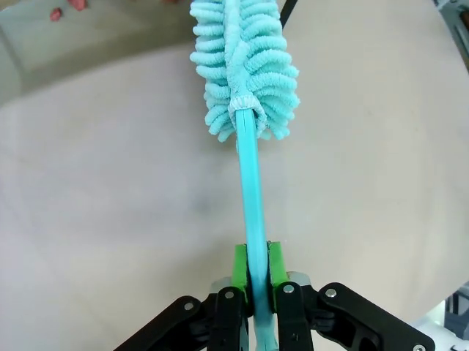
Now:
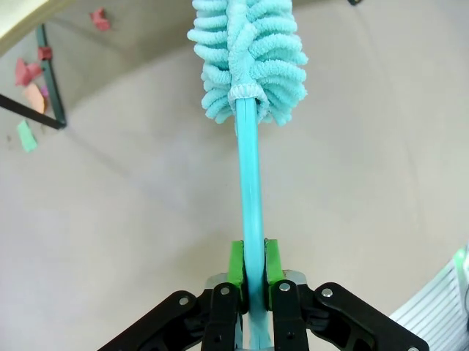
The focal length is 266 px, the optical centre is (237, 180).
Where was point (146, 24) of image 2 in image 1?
[49, 35]
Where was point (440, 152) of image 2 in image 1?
[332, 244]
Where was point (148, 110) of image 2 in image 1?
[19, 119]
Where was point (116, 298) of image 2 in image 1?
out of view
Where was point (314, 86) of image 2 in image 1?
[167, 128]
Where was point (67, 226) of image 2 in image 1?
out of view
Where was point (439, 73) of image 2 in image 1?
[375, 143]
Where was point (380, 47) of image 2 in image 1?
hidden
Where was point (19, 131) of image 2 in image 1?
out of view
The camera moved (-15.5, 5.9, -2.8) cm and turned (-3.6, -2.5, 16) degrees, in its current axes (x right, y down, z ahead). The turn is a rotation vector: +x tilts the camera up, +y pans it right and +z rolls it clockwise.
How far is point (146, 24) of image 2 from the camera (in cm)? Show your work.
Match in image 1: (49, 35)
Lens distortion: too large to triangulate
Depth by eye ≈ 25.9 cm
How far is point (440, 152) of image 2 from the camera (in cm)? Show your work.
Match in image 1: (332, 244)
Lens distortion: too large to triangulate
Depth by eye ≈ 29.4 cm
